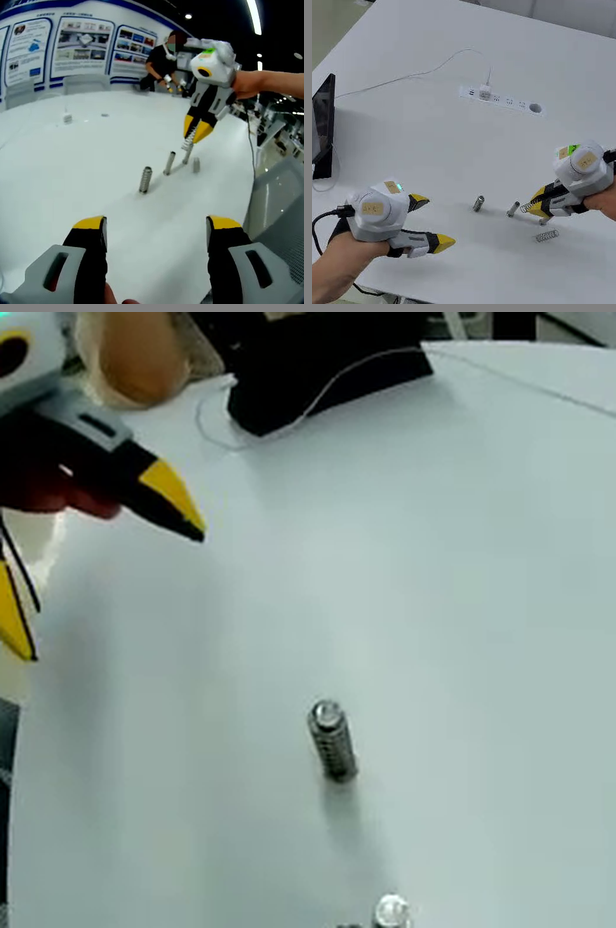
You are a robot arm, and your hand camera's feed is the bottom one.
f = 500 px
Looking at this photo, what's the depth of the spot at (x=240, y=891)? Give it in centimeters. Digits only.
20.2
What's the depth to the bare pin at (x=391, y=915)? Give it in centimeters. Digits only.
15.1
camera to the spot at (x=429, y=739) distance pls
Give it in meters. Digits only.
0.237
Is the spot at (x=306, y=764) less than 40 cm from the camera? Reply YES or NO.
YES
